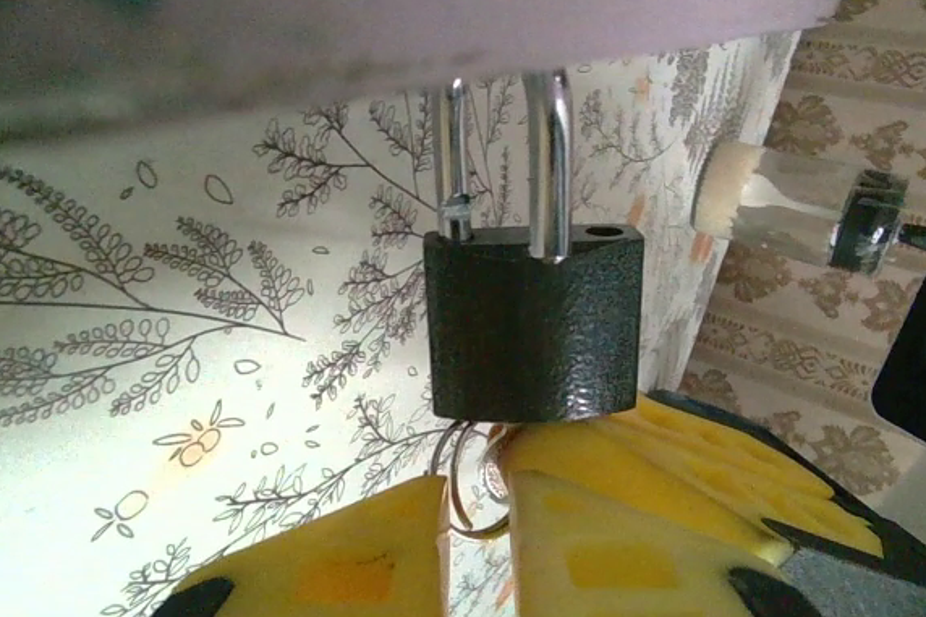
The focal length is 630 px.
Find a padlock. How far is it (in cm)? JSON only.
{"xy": [533, 310], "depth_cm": 8.9}
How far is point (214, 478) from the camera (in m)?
0.13
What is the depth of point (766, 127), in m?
0.55
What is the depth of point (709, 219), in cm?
40.4
